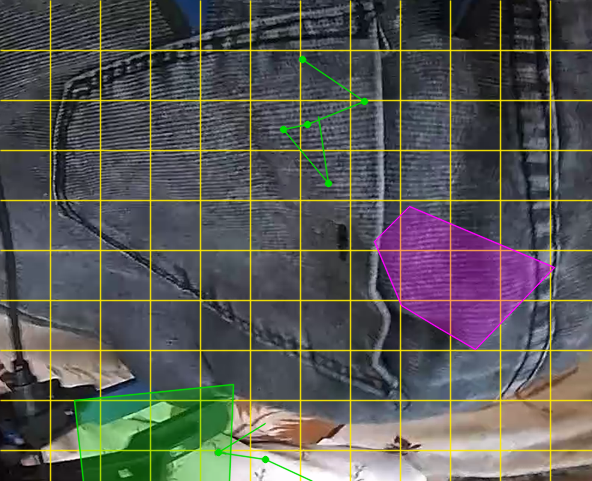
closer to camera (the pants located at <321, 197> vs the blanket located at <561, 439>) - The pants
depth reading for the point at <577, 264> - 110 mm
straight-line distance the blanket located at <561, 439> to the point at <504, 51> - 340 mm
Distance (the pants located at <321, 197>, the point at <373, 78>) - 36 mm
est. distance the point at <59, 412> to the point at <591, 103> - 269 mm
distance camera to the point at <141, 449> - 187 mm
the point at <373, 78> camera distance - 107 mm
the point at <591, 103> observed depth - 99 mm
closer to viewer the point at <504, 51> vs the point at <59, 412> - The point at <504, 51>
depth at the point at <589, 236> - 120 mm
